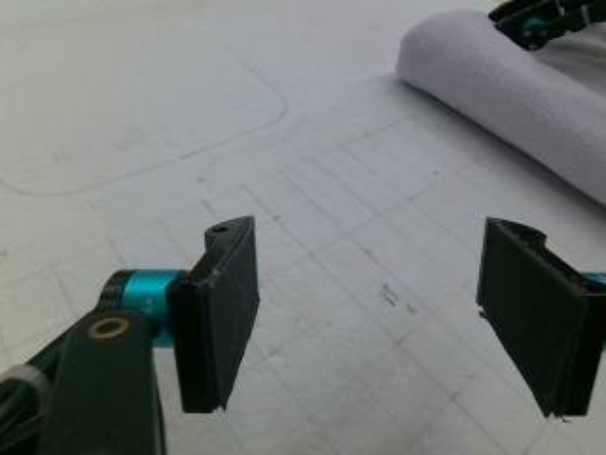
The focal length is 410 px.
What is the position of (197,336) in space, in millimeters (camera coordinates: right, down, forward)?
(-18, 18, 71)

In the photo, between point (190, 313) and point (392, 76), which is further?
point (392, 76)

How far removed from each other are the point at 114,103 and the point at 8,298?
12.0 cm

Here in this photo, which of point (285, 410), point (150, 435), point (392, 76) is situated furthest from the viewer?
point (392, 76)

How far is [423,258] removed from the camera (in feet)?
0.542

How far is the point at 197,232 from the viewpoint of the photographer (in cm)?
16.3

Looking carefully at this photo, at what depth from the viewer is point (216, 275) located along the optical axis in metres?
0.074

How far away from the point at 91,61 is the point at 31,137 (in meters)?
0.077

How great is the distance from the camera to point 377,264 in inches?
6.33

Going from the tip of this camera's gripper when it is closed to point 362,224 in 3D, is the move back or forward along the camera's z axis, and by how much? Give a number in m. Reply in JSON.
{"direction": "forward", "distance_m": 0.063}

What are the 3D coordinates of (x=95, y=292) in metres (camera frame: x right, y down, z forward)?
(-0.069, 0.022, 0.140)

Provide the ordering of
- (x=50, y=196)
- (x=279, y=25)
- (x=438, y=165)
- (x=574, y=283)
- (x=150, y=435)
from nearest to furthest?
(x=150, y=435) < (x=574, y=283) < (x=50, y=196) < (x=438, y=165) < (x=279, y=25)

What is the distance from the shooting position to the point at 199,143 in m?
0.203

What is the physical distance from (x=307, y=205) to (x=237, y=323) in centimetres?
10.1

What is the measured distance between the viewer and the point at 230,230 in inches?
3.67

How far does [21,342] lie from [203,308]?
9.0 centimetres

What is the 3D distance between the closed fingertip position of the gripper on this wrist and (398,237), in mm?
65

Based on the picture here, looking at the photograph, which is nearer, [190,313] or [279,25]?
[190,313]

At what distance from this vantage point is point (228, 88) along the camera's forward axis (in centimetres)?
24.2

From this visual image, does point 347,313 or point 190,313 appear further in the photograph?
point 347,313

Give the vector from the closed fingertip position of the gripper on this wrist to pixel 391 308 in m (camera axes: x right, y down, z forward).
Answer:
(0.014, 0.023, 0.036)

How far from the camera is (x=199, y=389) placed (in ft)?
0.239

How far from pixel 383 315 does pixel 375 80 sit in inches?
7.19

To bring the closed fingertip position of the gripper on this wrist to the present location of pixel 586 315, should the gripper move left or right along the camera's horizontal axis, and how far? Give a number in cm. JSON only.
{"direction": "right", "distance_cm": 2.9}

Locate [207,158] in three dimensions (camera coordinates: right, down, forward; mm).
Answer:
(-44, -32, 195)

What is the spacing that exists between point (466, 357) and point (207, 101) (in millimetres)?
183

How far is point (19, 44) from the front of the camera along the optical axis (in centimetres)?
25.1
